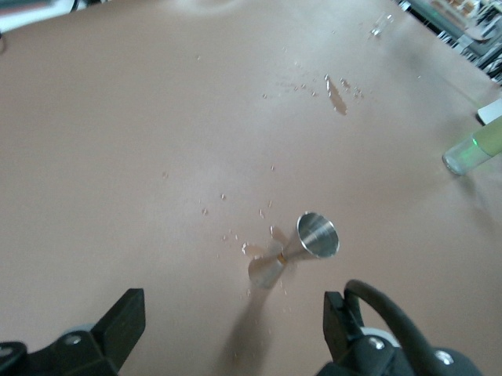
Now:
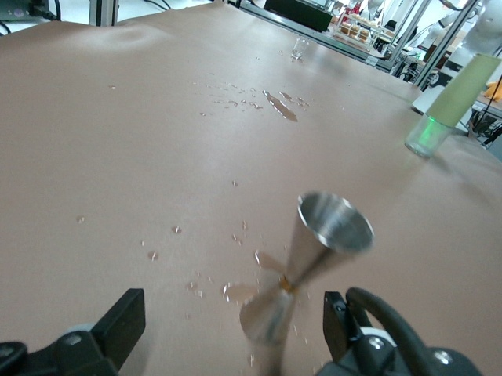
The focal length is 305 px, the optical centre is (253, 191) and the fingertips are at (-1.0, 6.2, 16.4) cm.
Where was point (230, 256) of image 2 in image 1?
[254, 224]
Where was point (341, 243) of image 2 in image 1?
[315, 249]
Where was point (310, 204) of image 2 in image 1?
[308, 217]
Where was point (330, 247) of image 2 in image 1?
[307, 249]
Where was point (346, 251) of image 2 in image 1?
[316, 255]
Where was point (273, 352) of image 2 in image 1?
[263, 292]
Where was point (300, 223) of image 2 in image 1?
[296, 231]
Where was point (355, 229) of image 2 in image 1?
[331, 241]
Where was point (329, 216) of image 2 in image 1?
[318, 227]
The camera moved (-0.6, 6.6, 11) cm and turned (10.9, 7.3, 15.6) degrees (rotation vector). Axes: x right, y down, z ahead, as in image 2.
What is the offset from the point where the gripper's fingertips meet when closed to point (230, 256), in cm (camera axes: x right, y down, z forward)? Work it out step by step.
Same point in image 1: (254, 224)
Lens distortion: small
Without the rotation = (254, 224) rotated by (-10.9, -7.3, -15.6) degrees = (232, 288)
Shift in y = 288 - 256 = 32 px
Pixels from centre = 288 - 191 = 97 px
Depth = (focal length * move down - pixels from centre * move ahead) / shift = (305 * 6.6 - 97 * 11) / 32 = (2013 - 1067) / 32 = 946 / 32 = 29.6 cm
Right of the camera = (x - centre x) * depth / focal length = (230 - 253) * 29.6 / 305 = -2.2 cm
Down from the camera = (y - centre y) * depth / focal length = (256 - 191) * 29.6 / 305 = 6.3 cm
Offset = (right, down, depth) - fingertips = (-2.2, 6.3, 29.6) - (-1.0, 6.2, 16.4) = (-1.2, 0.1, 13.2) cm
Between the fingers? no
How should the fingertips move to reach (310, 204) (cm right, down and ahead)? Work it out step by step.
Same point in image 1: (308, 217)
Lens distortion: small
Without the rotation = (308, 217) rotated by (-10.9, -7.3, -15.6) degrees = (283, 265)
Shift in y = 265 - 204 = 61 px
Pixels from centre = 265 - 191 = 74 px
Depth = (focal length * move down - pixels from centre * move ahead) / shift = (305 * 6.6 - 74 * 11) / 61 = (2013 - 814) / 61 = 1199 / 61 = 19.7 cm
Right of the camera = (x - centre x) * depth / focal length = (310 - 253) * 19.7 / 305 = 3.7 cm
Down from the camera = (y - centre y) * depth / focal length = (204 - 191) * 19.7 / 305 = 0.8 cm
Offset = (right, down, depth) - fingertips = (3.7, 0.8, 19.7) - (-1.0, 6.2, 16.4) = (4.7, -5.4, 3.3) cm
Between the fingers? no
